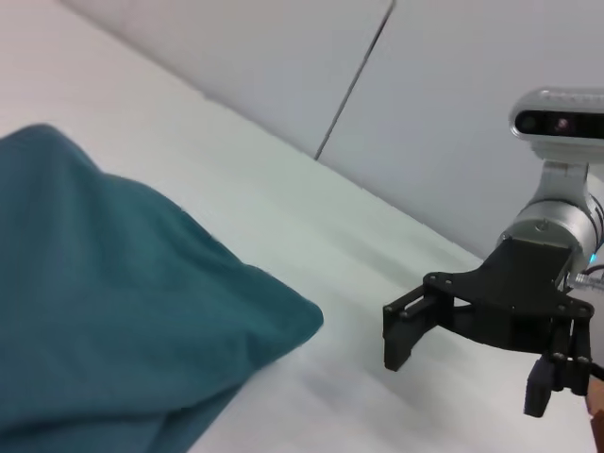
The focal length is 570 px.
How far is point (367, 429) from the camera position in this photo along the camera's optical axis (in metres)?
0.358

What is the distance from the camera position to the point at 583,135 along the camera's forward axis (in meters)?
0.398

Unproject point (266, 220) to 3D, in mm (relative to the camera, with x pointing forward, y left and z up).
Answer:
(571, 29, 10)

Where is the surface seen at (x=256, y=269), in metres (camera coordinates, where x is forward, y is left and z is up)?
(0.446, 0.031, -0.030)

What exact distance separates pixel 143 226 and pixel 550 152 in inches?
12.20

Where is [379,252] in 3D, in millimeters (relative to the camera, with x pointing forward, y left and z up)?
(648, -94, -25)

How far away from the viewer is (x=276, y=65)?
875 millimetres

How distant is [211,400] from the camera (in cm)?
31.6

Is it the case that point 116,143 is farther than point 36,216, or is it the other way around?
point 116,143

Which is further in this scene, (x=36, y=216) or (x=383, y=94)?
(x=383, y=94)

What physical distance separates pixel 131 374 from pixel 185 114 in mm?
509

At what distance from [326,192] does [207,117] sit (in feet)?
0.649

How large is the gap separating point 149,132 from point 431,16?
0.423m

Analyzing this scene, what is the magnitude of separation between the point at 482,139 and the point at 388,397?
51.2 cm

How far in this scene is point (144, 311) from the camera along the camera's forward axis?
355 millimetres

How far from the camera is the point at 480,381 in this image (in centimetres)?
48.6

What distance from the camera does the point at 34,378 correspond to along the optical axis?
27.2 centimetres

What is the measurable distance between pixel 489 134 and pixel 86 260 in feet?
1.995

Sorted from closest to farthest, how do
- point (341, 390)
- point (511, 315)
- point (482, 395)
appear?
point (511, 315)
point (341, 390)
point (482, 395)

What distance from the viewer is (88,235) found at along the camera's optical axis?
398mm

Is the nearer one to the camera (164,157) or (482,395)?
(482,395)

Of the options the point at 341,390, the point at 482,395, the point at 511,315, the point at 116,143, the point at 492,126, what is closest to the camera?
the point at 511,315

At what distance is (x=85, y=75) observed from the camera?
0.697 meters
